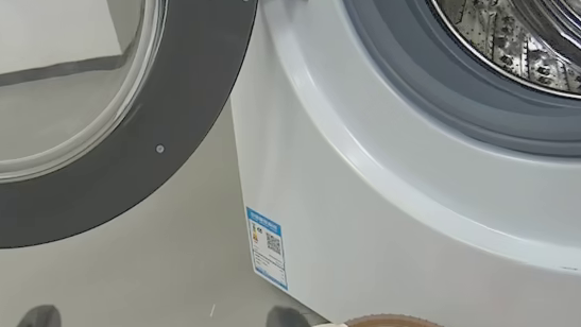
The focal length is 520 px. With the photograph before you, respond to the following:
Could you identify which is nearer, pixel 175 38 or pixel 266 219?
pixel 175 38

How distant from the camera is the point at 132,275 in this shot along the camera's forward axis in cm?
81.9

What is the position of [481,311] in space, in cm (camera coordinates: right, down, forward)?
(15.9, 12.9, 49.1)

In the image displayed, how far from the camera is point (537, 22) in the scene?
0.712 m

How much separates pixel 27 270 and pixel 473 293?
2.357ft

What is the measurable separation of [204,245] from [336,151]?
40.9cm

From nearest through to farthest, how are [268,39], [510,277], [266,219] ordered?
[510,277] → [268,39] → [266,219]

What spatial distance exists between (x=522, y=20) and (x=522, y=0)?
0.074 ft

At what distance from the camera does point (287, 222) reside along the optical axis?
0.660 metres

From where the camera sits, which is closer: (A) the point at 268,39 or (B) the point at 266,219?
(A) the point at 268,39

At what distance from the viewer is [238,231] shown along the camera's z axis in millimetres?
902

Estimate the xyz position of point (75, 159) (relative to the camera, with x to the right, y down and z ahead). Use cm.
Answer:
(-20.3, -0.6, 47.6)

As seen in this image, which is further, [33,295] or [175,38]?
[33,295]

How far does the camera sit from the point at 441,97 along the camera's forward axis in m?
0.467

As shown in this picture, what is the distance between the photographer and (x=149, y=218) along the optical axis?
3.146 ft

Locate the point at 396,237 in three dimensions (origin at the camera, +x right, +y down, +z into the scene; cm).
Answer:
(9.6, 7.2, 53.1)

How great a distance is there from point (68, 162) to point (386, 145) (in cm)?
29.6

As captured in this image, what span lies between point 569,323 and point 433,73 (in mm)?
214

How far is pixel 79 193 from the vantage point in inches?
19.56

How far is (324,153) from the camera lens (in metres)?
0.559

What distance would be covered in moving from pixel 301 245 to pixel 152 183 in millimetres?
215

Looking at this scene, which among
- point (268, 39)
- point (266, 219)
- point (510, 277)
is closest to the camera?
point (510, 277)

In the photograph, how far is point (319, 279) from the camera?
65.6 centimetres
